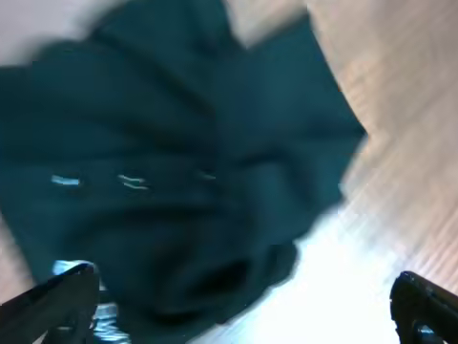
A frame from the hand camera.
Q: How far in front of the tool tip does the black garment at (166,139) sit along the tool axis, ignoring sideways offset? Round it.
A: 16 centimeters.
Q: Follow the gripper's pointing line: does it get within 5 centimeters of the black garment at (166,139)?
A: No.
